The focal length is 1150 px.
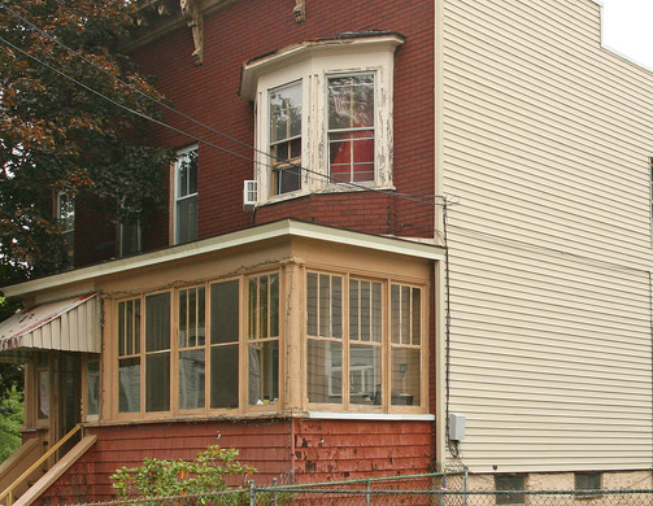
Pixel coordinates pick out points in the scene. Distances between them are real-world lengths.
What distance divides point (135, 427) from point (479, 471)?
516cm

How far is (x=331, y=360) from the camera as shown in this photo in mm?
15519

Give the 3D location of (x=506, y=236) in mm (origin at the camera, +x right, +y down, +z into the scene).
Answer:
(2823, -252, 17891)

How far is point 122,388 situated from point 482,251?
5926mm

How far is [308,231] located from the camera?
48.8 ft

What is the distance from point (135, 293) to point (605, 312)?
26.3 ft

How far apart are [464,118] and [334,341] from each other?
165 inches

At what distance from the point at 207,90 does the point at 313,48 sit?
12.7ft

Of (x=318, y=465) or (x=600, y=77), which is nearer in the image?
(x=318, y=465)

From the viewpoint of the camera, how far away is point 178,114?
2177 centimetres

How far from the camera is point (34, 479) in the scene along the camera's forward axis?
64.6ft

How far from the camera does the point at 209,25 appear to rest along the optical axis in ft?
69.8

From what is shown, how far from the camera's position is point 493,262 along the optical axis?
693 inches

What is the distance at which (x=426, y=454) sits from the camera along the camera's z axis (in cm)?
1649

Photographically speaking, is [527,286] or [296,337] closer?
[296,337]

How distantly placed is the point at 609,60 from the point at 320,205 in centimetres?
646

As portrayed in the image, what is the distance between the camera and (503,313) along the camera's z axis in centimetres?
1769

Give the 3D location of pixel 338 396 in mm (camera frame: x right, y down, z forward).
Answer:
(163, 1916, 15532)

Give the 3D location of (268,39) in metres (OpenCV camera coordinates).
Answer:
(-1.01, -3.69, 19.90)

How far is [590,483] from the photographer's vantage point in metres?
19.2
